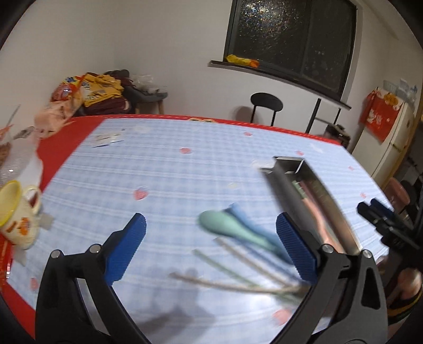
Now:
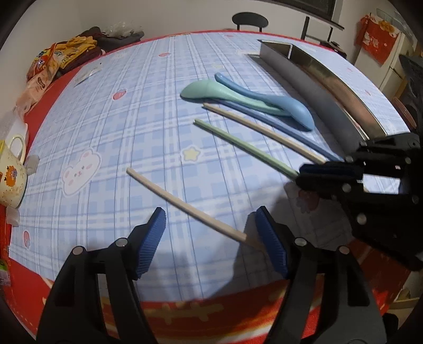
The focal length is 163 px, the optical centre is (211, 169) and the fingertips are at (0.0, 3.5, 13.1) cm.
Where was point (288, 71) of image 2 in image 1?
[292, 198]
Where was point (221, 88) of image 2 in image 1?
[234, 225]
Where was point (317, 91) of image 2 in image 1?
[312, 219]
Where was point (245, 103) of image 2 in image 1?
[251, 240]
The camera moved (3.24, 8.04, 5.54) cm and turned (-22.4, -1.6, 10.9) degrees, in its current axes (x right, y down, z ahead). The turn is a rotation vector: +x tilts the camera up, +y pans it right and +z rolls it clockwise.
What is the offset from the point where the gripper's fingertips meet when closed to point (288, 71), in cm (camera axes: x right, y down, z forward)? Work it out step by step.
In image 1: (292, 198)
Lens distortion: too large to triangulate
Depth by eye ≈ 21.0 cm
Right of the camera ≈ 12.6 cm
Down from the camera ≈ -16.2 cm
Offset = (right, down, depth) - fingertips = (12.6, -16.2, 21.0) - (0.0, 3.5, 13.1) = (12.6, -19.7, 7.9) cm
If I closed now, would that point be between the fingertips? no
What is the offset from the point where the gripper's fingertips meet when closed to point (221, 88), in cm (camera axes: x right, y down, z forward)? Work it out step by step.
In image 1: (234, 225)
Lens distortion: too large to triangulate
Depth by eye ≈ 18.2 cm
Right of the camera ≈ 1.2 cm
Down from the camera ≈ -10.0 cm
Offset = (right, down, depth) - fingertips = (1.2, -10.0, 18.2) - (0.0, 3.5, 13.1) = (1.2, -13.5, 5.1) cm
If I closed now, would that point be between the fingertips? no
